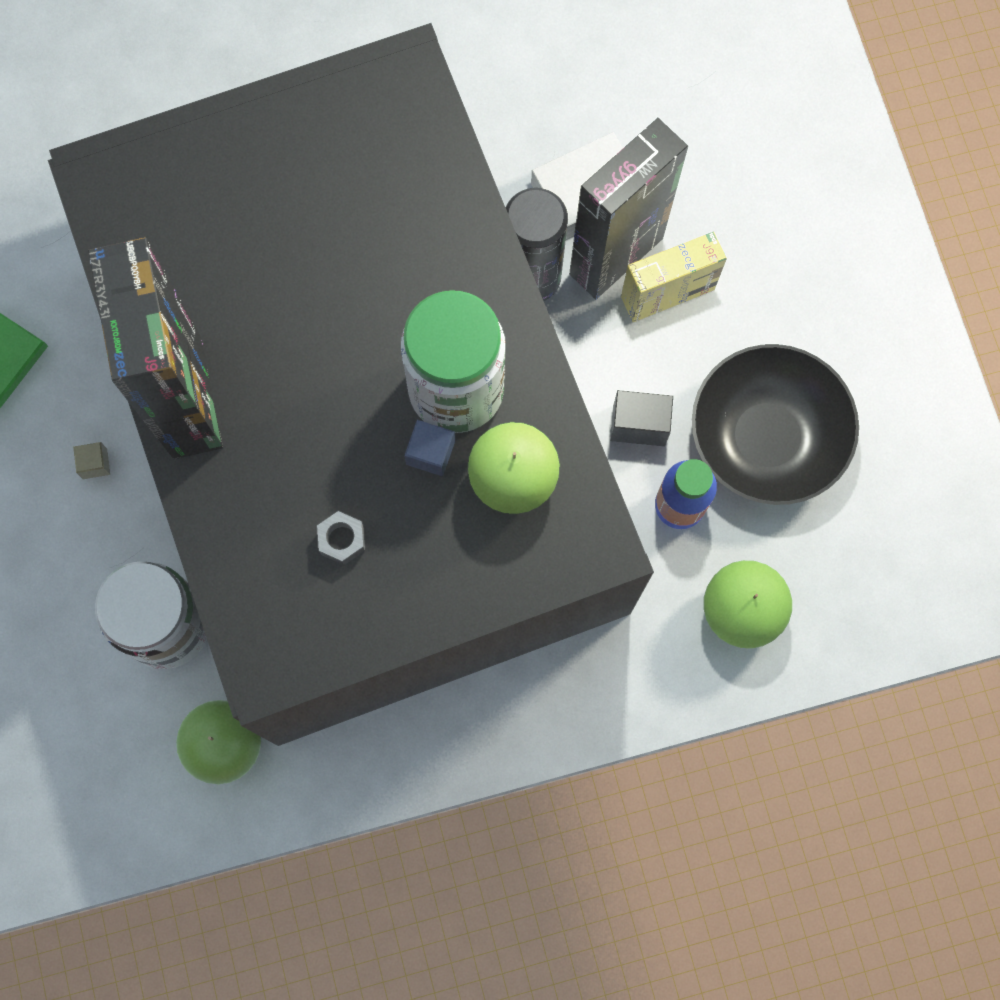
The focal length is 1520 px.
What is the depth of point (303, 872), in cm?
198.0
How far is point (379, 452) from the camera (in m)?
1.129
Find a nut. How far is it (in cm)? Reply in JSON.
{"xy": [331, 526], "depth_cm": 110.2}
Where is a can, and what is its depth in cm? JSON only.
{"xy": [541, 234], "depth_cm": 123.4}
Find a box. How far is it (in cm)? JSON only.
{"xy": [154, 348], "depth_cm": 94.8}
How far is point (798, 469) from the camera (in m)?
1.322
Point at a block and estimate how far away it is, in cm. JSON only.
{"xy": [430, 448], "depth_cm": 110.1}
